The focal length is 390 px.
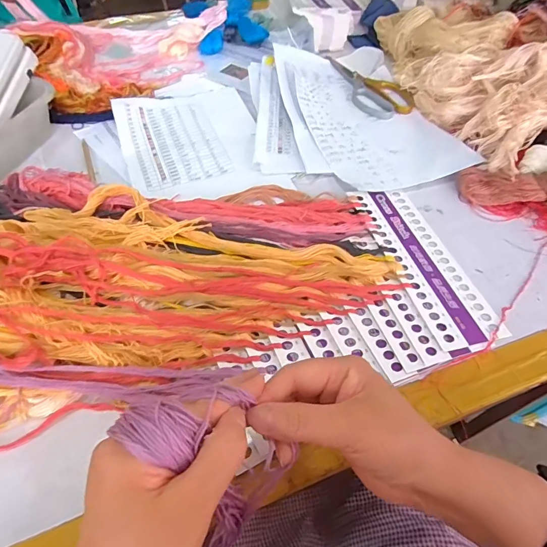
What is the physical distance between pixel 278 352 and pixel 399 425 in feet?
0.522

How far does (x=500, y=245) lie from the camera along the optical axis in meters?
0.475

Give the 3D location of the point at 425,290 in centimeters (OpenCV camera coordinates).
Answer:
(16.5, 1.9, 42.1)

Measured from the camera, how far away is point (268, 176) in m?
0.538

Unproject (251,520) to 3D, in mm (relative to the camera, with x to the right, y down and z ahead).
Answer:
(-28, 311, 488)

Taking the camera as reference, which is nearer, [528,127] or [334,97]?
[528,127]

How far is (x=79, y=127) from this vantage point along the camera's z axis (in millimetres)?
602

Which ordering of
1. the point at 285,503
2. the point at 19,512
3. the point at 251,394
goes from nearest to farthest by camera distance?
the point at 251,394, the point at 19,512, the point at 285,503

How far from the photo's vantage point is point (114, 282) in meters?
0.375

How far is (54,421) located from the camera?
0.334m

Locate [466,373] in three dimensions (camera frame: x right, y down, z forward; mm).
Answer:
(185, 95, 371)

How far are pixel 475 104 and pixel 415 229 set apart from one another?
0.829 ft

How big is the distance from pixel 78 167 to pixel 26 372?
32.1cm

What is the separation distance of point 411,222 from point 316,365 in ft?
0.993

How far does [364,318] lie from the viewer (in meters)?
0.400

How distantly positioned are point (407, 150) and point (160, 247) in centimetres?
38.4

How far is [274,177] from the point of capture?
21.20 inches

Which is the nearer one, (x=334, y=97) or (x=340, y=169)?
(x=340, y=169)

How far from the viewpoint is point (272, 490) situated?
30.7cm

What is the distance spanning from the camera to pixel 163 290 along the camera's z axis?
38.2cm

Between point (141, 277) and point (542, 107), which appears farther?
point (542, 107)

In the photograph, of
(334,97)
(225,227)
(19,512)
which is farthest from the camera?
(334,97)

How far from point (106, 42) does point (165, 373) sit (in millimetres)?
737
